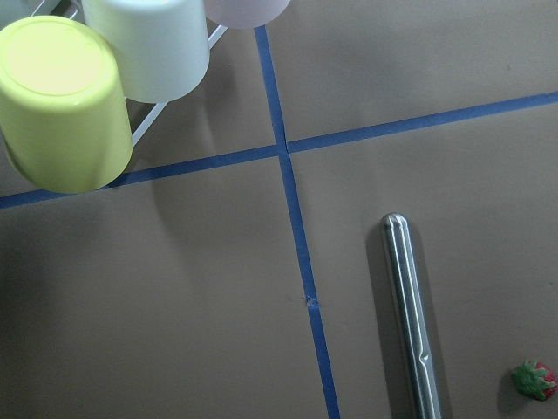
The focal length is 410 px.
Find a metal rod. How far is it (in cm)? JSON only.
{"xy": [398, 244], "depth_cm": 33.1}
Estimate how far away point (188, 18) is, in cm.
21.6
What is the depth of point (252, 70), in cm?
34.5
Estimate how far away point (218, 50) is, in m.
0.345
